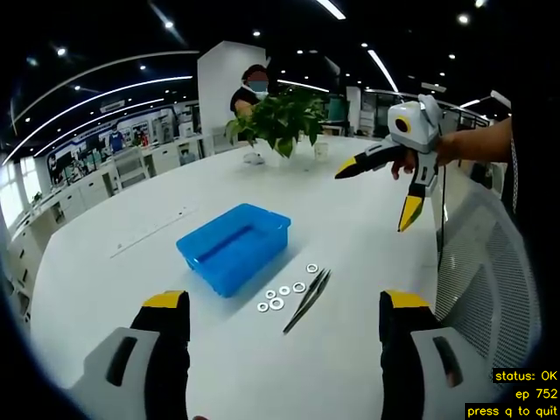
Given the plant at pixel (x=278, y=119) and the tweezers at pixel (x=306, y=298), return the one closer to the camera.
The tweezers.

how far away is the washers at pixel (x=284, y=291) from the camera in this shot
9.7 inches.

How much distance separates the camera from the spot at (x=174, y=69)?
109.8 inches.

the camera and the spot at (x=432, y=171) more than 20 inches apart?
No.

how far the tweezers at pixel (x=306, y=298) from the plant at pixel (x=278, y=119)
21.3 inches.

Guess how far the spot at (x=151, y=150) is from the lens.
74.3 inches.

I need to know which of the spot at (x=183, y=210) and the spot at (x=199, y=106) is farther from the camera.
The spot at (x=199, y=106).

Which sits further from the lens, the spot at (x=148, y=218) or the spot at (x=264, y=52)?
The spot at (x=264, y=52).

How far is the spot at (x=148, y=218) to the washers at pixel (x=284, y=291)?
17.6 inches.

